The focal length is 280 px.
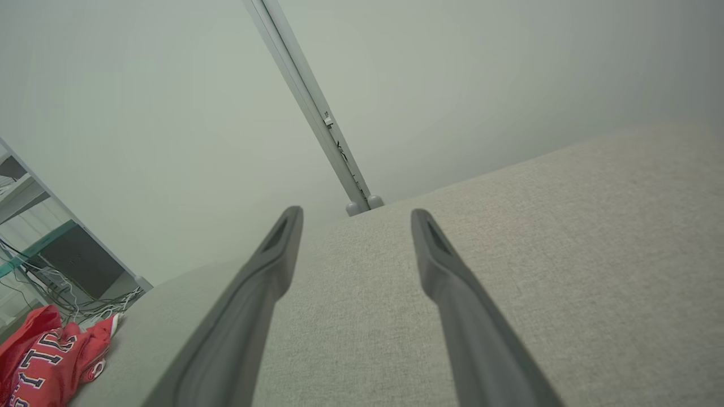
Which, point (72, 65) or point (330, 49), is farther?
point (72, 65)

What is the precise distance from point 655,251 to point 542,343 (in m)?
0.123

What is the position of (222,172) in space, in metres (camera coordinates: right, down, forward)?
(-0.400, -0.079, 0.797)

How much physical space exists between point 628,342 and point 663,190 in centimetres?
17.5

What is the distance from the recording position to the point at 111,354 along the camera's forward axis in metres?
0.430

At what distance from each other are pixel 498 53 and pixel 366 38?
27.9 cm

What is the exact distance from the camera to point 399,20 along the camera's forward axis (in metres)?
0.558

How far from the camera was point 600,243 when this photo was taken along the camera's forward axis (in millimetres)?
231

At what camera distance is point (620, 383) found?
0.500 ft

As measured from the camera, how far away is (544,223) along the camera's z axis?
0.909 ft

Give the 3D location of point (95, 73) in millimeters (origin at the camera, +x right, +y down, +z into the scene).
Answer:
(-687, -327, 678)

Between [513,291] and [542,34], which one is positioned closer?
[513,291]

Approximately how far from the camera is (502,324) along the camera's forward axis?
6.1cm

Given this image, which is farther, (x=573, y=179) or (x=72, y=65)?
(x=72, y=65)

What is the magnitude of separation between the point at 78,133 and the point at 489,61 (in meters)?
1.133

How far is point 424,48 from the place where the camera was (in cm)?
58.0

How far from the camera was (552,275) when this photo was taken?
22.6 centimetres
